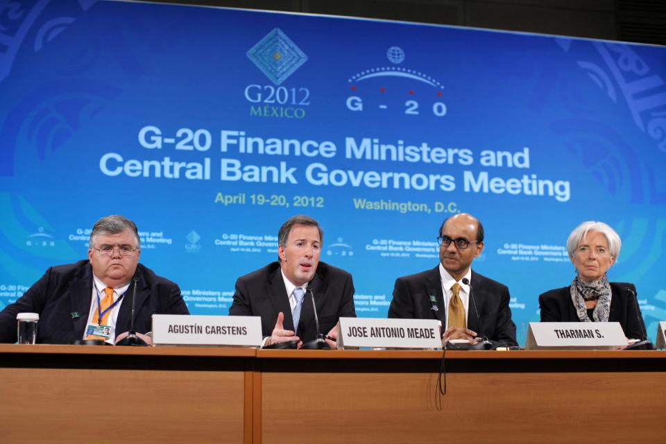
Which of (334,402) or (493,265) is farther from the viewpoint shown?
(493,265)

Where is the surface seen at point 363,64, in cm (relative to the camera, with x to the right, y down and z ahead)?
(19, -95, 419)

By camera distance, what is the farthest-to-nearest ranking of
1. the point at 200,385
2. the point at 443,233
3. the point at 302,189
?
the point at 302,189 > the point at 443,233 > the point at 200,385

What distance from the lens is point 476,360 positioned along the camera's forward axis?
6.95ft

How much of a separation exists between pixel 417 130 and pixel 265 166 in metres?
0.95

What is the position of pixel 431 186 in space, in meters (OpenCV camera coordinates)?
(0.59, -0.21, 4.12)

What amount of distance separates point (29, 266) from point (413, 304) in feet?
6.66

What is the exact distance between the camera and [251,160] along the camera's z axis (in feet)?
12.9

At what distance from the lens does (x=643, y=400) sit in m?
2.20

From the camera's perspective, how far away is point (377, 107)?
4.14 m

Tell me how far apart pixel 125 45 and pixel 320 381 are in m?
2.64

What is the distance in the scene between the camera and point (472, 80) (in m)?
4.30

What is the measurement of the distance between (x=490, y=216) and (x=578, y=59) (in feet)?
4.02

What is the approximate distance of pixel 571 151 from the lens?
14.1 feet

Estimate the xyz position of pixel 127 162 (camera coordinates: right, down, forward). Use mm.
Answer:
(-1128, -326, 3801)

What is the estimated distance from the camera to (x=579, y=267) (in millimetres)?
3463

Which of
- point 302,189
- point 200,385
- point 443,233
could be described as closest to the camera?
point 200,385

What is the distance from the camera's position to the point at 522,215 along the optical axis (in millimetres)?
4207

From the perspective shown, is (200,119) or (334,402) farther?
(200,119)

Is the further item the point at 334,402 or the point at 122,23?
the point at 122,23

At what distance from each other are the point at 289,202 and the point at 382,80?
37.7 inches

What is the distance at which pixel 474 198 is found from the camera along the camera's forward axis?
4.16m

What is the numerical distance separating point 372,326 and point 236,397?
49cm
